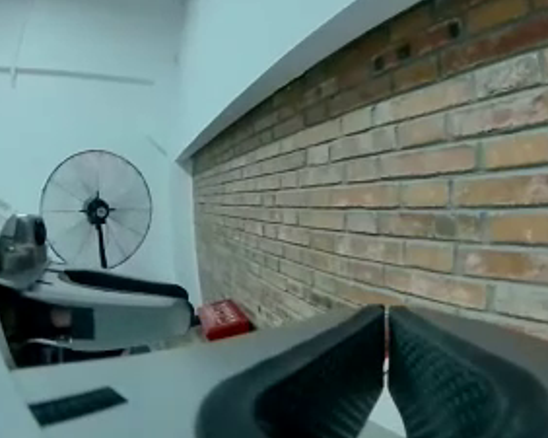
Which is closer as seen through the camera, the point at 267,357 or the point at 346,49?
the point at 267,357

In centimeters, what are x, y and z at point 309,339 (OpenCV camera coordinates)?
(1.0, 3.8, 9.5)

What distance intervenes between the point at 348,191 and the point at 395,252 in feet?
0.61

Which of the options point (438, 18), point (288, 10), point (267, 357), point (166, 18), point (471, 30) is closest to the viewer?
point (267, 357)

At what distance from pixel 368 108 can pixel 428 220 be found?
278 millimetres

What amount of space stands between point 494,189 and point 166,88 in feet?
8.85

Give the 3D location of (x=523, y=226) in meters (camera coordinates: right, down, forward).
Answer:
(0.331, 0.028, 0.307)

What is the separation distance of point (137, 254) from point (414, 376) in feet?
8.83

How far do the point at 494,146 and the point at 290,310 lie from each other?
0.84m

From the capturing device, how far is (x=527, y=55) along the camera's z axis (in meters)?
0.25

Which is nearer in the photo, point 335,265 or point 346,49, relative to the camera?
point 346,49

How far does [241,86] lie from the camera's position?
0.90 meters

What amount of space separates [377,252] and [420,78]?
14.24 inches

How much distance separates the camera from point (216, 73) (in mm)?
1186

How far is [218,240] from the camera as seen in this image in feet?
5.97

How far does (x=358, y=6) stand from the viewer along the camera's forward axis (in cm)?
40.0

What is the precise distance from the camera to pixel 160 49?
242.0 cm

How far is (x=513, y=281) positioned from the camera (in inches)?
13.05

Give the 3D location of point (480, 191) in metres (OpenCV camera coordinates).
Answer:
(0.301, -0.030, 0.362)

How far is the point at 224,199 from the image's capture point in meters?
1.64

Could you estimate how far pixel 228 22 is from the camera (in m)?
1.06

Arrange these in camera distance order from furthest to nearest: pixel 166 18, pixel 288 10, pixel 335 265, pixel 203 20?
pixel 166 18, pixel 203 20, pixel 335 265, pixel 288 10

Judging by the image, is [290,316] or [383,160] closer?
[383,160]
